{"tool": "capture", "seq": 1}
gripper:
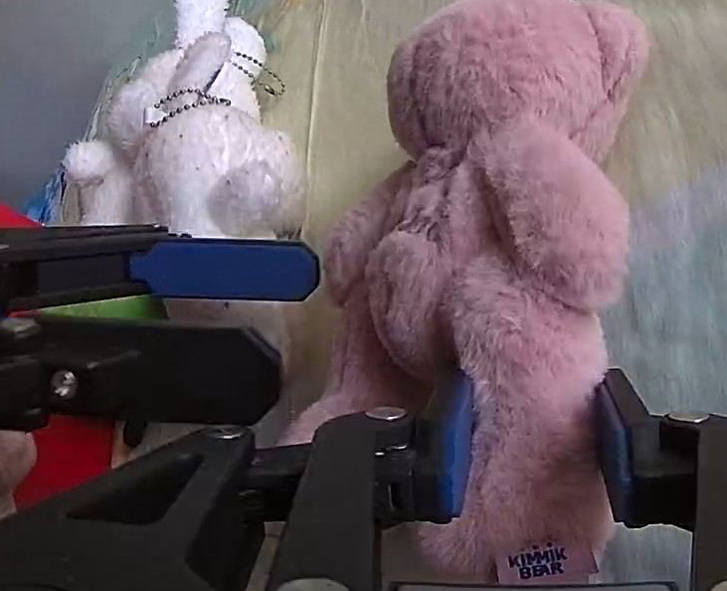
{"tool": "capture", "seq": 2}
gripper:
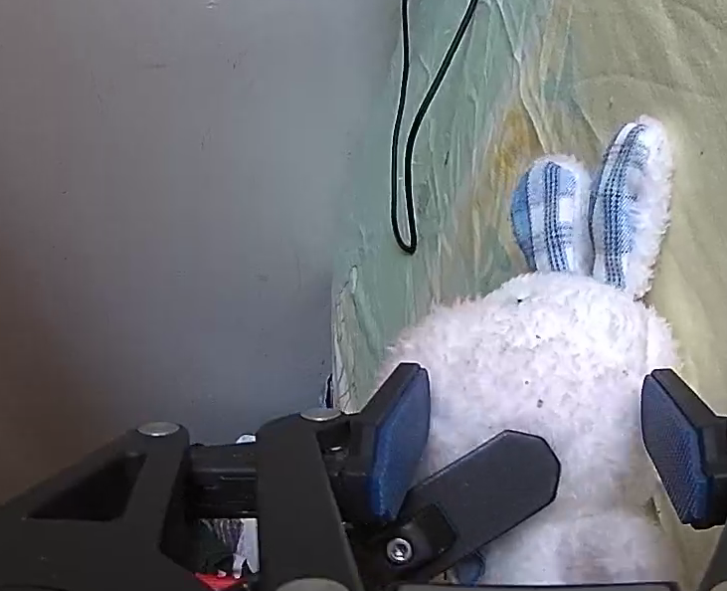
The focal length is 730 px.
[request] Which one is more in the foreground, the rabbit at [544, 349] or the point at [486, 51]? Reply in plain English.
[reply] Pretty sure it's the rabbit at [544, 349].
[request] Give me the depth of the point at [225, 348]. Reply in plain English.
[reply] It's about 104.4 centimetres away.
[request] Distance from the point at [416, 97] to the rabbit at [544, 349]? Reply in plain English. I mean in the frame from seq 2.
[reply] Approximately 41.1 centimetres.
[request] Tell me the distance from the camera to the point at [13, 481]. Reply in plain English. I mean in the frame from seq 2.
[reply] It's about 147.4 centimetres away.
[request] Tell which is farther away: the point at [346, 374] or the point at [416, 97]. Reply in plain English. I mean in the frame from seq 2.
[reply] The point at [346, 374] is deeper.
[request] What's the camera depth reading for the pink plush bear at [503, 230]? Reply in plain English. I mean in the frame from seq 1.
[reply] I'd estimate 15.5 centimetres.
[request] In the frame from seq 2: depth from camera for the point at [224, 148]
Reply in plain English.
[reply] Somewhere near 74.2 centimetres.
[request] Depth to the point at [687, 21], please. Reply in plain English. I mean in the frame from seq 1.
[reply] 18.8 centimetres.
